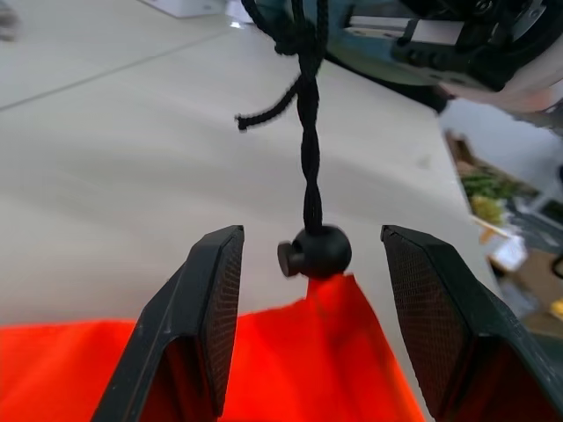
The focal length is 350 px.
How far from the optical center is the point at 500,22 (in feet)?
0.417

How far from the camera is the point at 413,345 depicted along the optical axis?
0.266 ft

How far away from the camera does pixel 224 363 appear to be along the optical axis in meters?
0.074

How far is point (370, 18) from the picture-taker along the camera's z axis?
15.1cm

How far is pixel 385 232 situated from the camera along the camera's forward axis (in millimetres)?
109

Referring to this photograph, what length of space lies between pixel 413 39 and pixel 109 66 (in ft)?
0.976

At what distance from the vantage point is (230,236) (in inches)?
3.63

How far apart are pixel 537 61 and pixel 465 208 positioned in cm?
26.7

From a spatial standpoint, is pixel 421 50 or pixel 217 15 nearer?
pixel 421 50

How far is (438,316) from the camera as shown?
0.223 feet

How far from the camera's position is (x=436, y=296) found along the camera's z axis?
69 mm

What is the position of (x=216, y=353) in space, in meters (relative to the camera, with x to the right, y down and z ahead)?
(-0.012, 0.028, 0.068)

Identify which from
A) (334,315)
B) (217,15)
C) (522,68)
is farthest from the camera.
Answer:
(217,15)

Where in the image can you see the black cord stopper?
[317,251]

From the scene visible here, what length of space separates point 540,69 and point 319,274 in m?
0.131

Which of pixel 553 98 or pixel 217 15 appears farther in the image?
pixel 217 15

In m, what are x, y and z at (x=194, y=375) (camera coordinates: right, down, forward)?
(-0.016, 0.030, 0.063)
